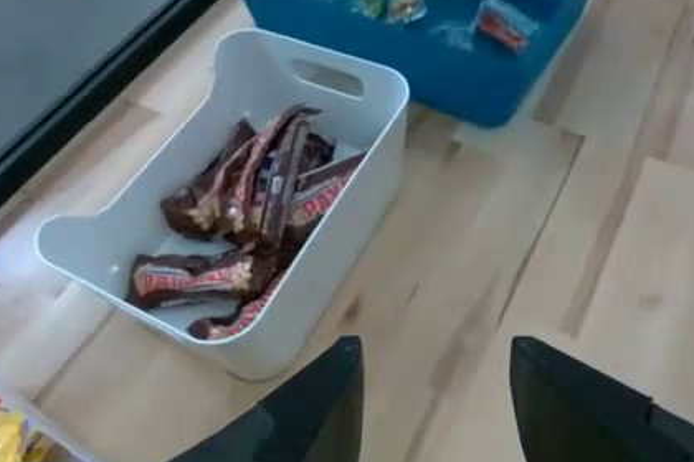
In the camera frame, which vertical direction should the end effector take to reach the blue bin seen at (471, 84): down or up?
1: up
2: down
1

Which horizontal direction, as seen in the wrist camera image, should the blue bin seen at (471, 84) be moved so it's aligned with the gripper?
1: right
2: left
2

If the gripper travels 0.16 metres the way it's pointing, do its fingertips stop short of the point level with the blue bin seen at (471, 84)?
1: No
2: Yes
2

